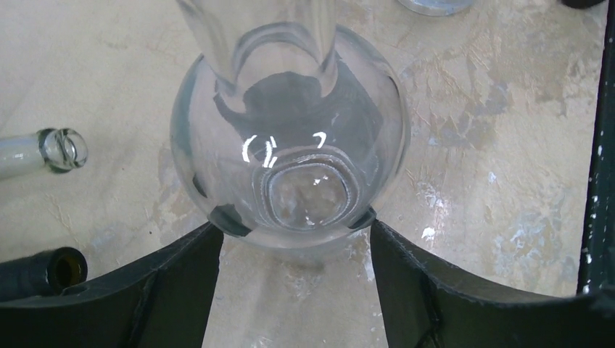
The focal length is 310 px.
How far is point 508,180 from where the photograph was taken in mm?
246

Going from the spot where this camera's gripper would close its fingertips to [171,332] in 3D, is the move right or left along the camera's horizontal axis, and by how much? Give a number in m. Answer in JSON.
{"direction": "left", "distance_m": 0.034}

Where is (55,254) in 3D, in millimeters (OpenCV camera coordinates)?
(-148, 45, 177)

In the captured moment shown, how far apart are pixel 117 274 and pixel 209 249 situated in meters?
0.044

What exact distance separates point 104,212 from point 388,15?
31.3 centimetres

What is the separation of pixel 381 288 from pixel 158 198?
0.200m

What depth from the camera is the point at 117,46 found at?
12.08 inches

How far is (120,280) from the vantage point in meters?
0.080

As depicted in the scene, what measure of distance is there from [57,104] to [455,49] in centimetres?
37.5

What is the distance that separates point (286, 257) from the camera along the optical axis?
0.768 feet

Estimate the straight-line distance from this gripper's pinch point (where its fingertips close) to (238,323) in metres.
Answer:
0.117

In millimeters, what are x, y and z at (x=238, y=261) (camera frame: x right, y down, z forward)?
(-55, 64, 235)

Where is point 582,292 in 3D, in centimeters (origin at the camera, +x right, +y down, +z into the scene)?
(19.0, 8.1, 21.6)

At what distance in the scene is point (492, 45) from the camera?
0.288 meters

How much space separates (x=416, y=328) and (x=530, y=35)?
1.052 ft

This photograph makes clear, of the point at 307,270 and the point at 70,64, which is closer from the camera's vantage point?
the point at 307,270

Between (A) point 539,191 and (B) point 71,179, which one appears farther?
(B) point 71,179

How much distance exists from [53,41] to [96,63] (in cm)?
5.9

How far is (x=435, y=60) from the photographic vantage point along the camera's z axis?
0.936 feet

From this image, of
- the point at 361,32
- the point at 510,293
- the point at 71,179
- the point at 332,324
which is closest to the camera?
the point at 510,293

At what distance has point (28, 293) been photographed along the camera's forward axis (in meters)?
0.170

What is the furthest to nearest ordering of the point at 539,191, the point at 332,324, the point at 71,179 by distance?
the point at 71,179 > the point at 539,191 > the point at 332,324

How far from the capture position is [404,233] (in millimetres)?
236

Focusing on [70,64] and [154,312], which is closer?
[154,312]

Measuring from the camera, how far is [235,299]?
0.226 meters

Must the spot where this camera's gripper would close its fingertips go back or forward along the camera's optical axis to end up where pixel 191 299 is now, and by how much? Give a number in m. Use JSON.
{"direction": "back", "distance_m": 0.042}

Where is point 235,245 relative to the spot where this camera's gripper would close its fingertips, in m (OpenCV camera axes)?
(-0.051, 0.028, 0.091)
